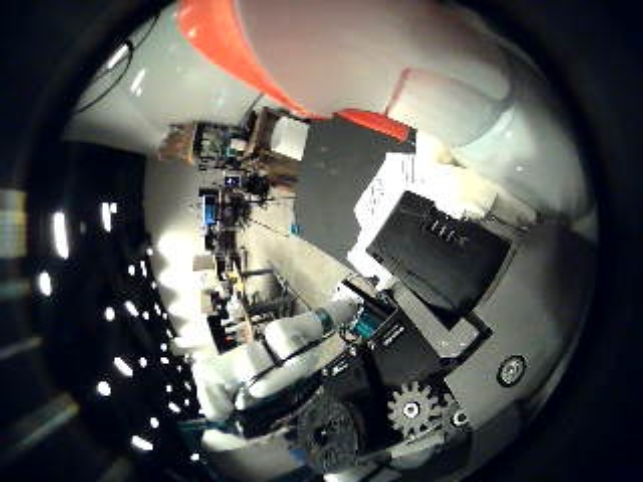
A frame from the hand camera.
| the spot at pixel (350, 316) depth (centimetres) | 51.5 |
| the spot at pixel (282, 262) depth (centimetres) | 249.3 |
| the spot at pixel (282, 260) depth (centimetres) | 249.1 |
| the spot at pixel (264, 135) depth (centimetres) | 107.4 |
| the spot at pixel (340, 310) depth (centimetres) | 49.8 |
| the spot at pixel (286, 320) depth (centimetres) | 40.5 |
